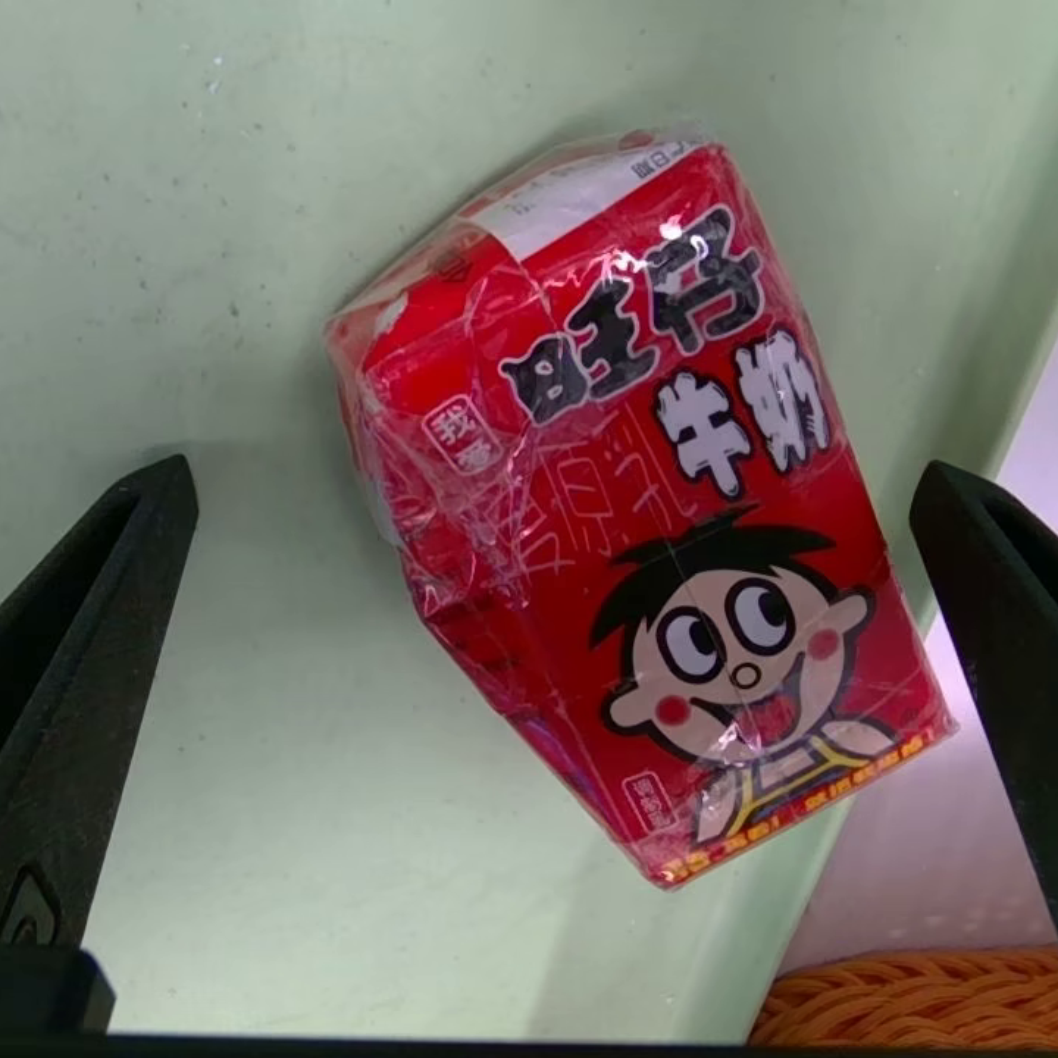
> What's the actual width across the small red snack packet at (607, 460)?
About 56 mm across.
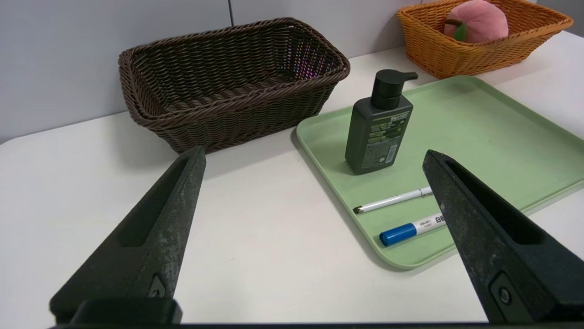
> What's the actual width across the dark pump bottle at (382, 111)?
About 68 mm across.
